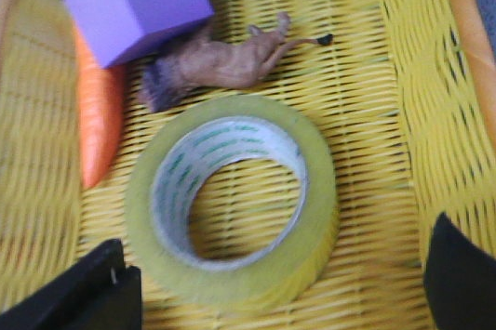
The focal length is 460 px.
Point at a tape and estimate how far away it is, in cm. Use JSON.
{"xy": [228, 130], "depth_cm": 26.3}
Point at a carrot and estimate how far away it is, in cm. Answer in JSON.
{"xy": [100, 85], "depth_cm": 30.6}
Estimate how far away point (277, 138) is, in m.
0.252
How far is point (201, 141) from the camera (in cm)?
26.4
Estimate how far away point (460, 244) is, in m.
0.101
